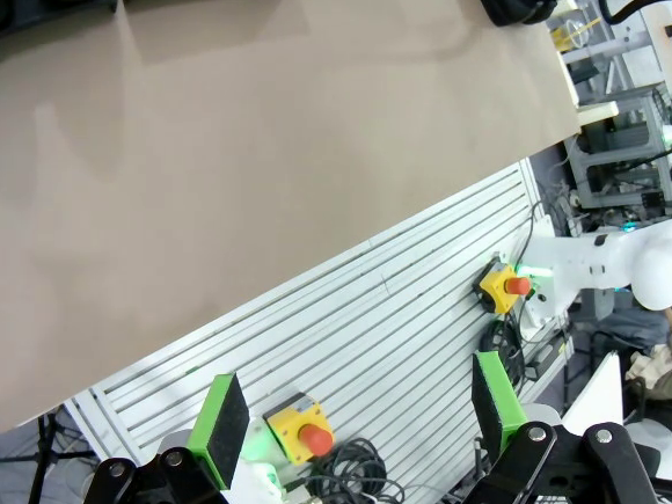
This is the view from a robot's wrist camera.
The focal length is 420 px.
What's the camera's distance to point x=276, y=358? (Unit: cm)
About 60.8 cm.
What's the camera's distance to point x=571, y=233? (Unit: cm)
About 238.1 cm.
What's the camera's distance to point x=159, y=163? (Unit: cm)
About 39.5 cm.
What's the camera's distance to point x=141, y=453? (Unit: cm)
About 49.5 cm.
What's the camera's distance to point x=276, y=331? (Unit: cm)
About 61.0 cm.
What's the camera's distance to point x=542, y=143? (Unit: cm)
About 75.3 cm.
